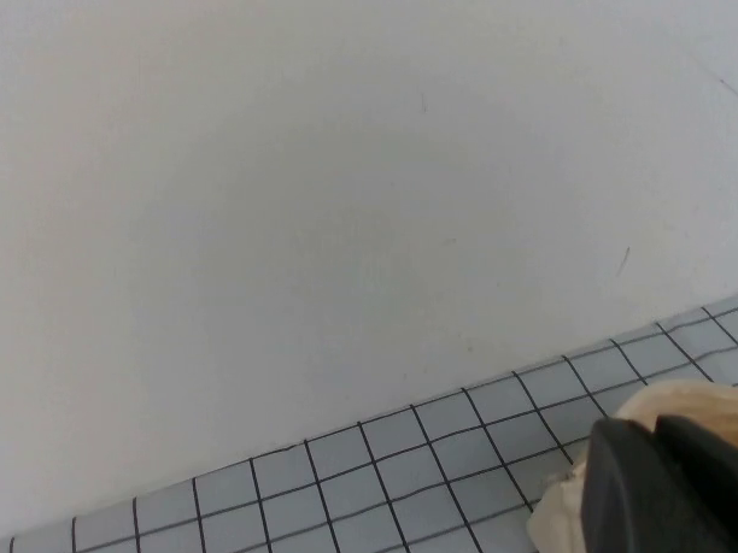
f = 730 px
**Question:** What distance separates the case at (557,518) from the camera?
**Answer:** approximately 47.2 centimeters

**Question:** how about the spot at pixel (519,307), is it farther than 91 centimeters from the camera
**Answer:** no

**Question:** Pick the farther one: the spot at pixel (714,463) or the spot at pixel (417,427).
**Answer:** the spot at pixel (417,427)

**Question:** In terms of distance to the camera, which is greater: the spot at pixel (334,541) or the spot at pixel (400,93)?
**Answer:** the spot at pixel (334,541)

